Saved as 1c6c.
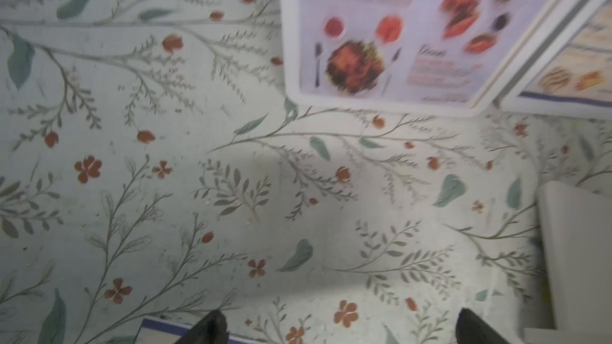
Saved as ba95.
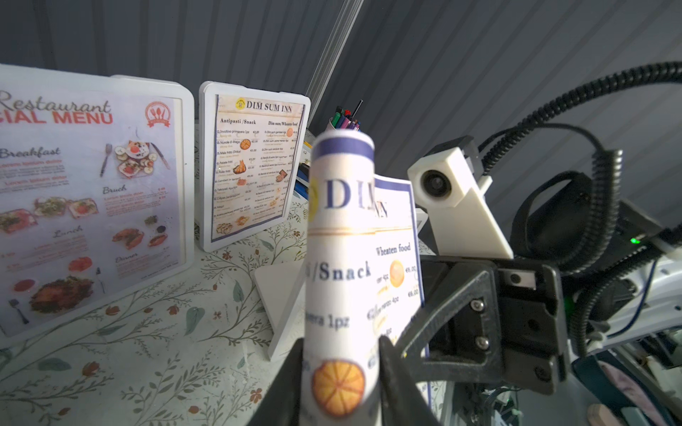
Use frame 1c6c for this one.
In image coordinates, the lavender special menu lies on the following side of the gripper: right.
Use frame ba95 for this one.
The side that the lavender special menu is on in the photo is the left.
